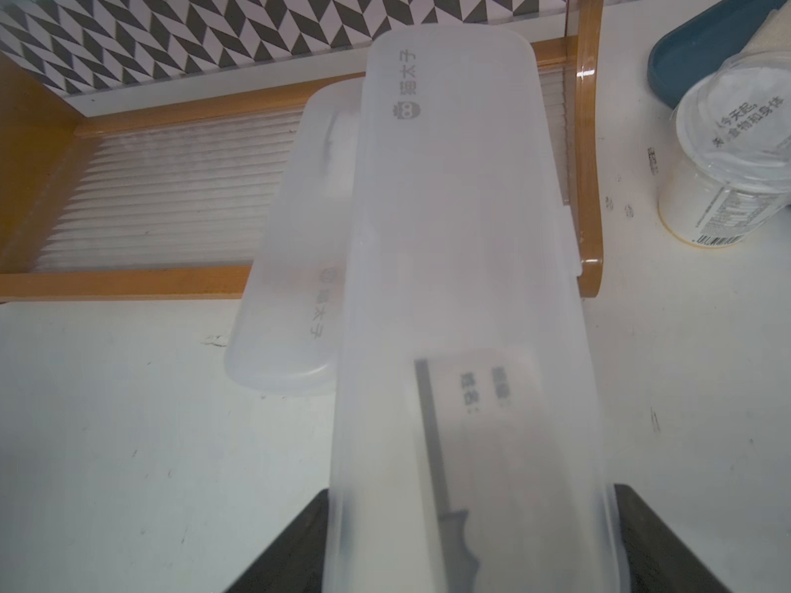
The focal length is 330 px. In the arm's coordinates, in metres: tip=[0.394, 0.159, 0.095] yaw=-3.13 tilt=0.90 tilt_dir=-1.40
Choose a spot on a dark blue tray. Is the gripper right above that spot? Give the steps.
Dark blue tray: at (697, 46)
Going straight down, the gripper lands at: (459, 496)
Error right in the image ~ 0.165 m
Error up in the image ~ 0.266 m
Image right, in the arm's axes = (cos(yaw), sin(yaw)) = (cos(-3.13), sin(-3.13)) = (-1.000, -0.012)
Image up, in the arm's axes = (-sin(yaw), cos(yaw)) = (0.012, -1.000)
Move = error right * image right + error up * image up = 0.165 * (-1.000, -0.012) + 0.266 * (0.012, -1.000) = (-0.162, -0.268) m
Target = tip + move = (0.394, 0.159) + (-0.162, -0.268) = (0.232, -0.109) m
Distance to move = sqrt((-0.162)**2 + (-0.268)**2) = 0.313 m
Lined up (within 0.02 m)? 0.313 >= 0.02, so no
